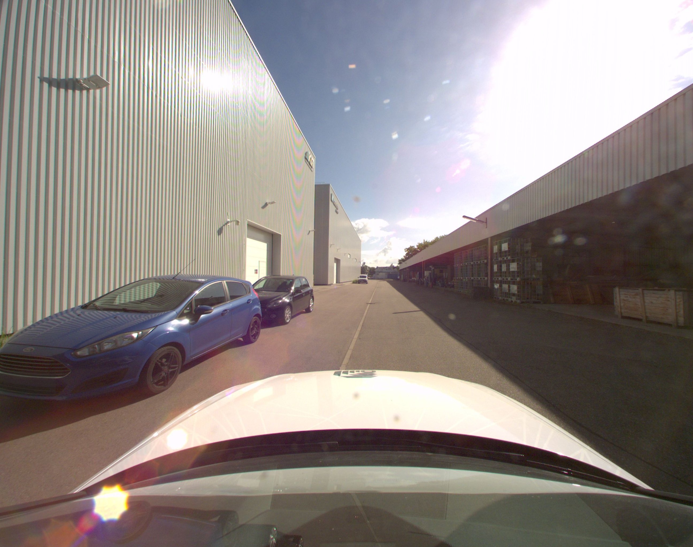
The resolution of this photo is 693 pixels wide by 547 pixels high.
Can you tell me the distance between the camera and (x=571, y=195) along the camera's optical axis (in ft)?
31.0

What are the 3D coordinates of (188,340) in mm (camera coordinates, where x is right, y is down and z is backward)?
(-2327, 962, -3710)

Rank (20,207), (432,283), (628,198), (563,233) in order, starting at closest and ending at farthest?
(20,207)
(628,198)
(563,233)
(432,283)

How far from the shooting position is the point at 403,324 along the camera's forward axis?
8028 millimetres

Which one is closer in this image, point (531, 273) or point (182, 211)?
point (182, 211)

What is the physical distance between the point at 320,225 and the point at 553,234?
26621mm

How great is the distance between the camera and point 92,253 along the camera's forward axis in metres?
6.68

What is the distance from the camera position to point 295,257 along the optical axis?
2252cm

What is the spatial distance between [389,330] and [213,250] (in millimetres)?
8708

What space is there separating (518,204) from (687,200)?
746 cm

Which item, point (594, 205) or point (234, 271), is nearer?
point (234, 271)

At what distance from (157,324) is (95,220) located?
229 inches

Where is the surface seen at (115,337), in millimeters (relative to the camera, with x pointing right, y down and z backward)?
(-2667, 732, -2933)

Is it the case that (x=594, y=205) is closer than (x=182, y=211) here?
No

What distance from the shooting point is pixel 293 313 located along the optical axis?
851 centimetres

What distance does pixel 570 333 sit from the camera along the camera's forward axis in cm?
648

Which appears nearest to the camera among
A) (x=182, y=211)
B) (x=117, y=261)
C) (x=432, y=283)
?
(x=117, y=261)

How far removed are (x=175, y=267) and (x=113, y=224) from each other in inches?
96.6

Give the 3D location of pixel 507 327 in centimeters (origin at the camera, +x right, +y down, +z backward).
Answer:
(435, 153, -721)

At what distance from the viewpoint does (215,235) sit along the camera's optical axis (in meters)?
11.6

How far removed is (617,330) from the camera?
6.69 metres

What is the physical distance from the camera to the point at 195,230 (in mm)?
10410

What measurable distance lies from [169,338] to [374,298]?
52.2 feet
